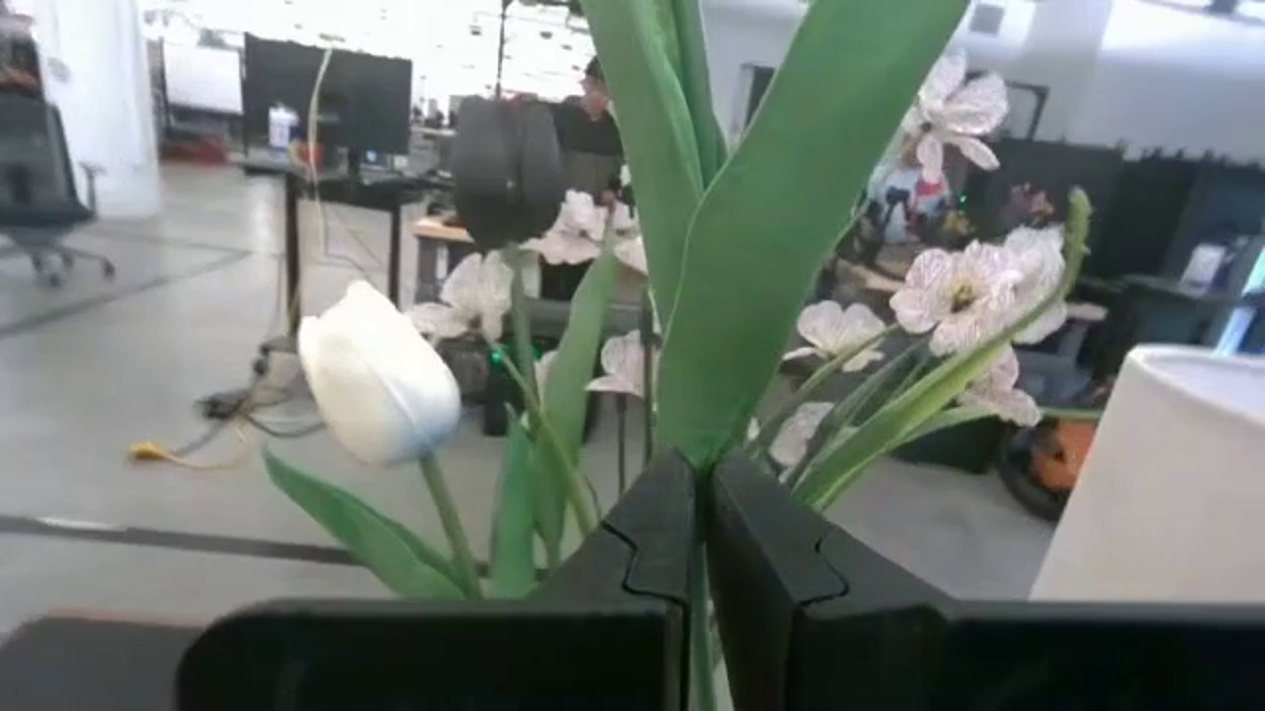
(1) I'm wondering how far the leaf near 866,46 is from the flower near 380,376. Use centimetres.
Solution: 12.6 centimetres
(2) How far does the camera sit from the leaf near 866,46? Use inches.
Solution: 3.5 inches
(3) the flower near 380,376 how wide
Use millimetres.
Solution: 44 millimetres
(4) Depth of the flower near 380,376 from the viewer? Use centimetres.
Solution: 15.7 centimetres
